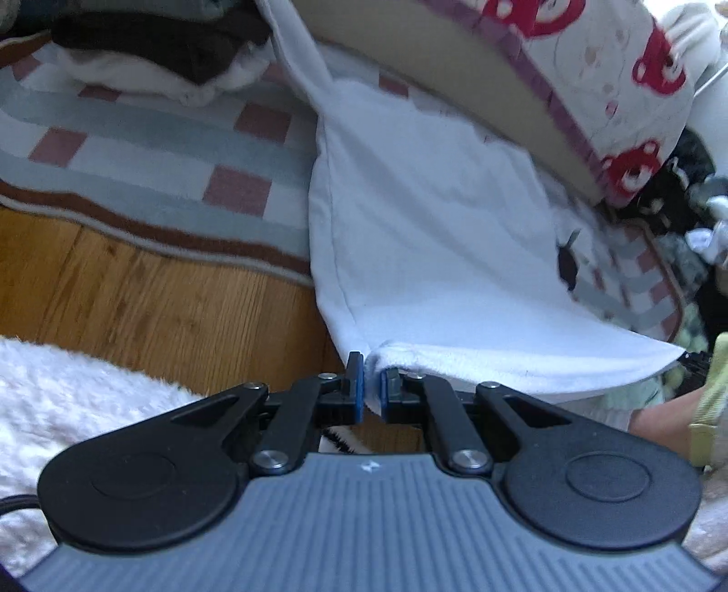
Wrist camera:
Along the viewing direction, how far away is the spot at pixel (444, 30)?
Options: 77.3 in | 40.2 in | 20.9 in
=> 20.9 in
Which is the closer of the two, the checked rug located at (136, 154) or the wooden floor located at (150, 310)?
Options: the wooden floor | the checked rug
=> the wooden floor
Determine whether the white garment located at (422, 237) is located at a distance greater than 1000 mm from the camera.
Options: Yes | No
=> No
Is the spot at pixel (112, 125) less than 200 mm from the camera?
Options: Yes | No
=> No
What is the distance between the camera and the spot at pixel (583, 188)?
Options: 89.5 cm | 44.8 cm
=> 89.5 cm
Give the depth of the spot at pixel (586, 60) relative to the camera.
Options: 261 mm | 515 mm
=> 515 mm
